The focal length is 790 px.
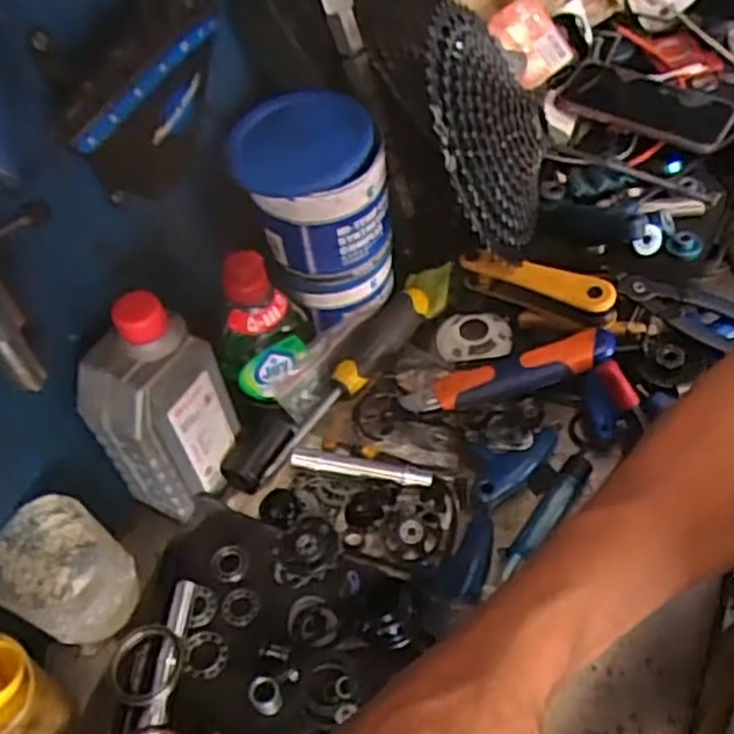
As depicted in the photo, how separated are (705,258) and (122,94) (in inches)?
17.68

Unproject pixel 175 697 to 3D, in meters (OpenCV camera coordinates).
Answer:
(-0.123, 0.212, 0.506)

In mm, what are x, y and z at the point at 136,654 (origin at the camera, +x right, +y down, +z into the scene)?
(-152, 190, 523)

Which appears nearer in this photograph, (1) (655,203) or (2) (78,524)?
(2) (78,524)

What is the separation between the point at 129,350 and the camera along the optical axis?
0.50 meters

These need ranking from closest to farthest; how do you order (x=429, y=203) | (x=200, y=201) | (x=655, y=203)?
1. (x=200, y=201)
2. (x=655, y=203)
3. (x=429, y=203)

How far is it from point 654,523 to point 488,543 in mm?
241

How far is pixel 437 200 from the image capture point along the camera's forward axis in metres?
0.73

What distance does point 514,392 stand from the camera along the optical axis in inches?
23.90

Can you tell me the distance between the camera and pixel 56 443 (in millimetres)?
523

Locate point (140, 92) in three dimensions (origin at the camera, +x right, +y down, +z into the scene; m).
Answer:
(-0.120, -0.147, 0.445)

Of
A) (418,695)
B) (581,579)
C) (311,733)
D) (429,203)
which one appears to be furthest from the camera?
(429,203)

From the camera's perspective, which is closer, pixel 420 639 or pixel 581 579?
pixel 581 579

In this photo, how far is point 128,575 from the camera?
1.794 feet

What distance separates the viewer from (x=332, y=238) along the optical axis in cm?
57.7

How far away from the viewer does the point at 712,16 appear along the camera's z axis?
0.86 m

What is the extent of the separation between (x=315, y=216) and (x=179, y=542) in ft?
0.85

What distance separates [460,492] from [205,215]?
10.80 inches

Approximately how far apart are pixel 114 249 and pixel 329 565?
0.26 metres

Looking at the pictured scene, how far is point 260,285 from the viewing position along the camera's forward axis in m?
0.55

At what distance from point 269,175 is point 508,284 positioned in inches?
8.38

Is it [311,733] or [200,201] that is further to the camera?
[200,201]

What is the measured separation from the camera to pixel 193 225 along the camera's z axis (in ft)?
1.87
